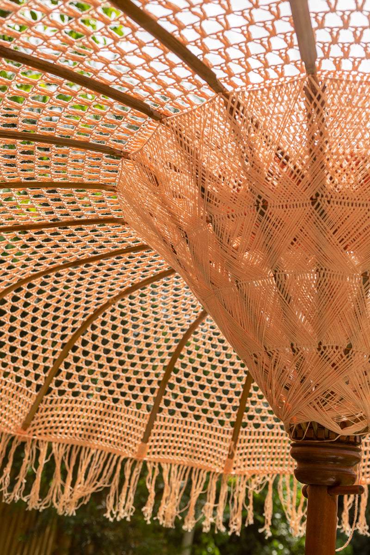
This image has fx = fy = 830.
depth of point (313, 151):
1.38 metres.
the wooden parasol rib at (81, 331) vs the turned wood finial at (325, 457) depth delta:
0.67 metres.
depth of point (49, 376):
2.17 metres.
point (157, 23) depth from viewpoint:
1.34 metres.
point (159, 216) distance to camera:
1.55 metres.
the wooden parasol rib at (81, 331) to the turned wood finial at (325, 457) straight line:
0.87 metres.
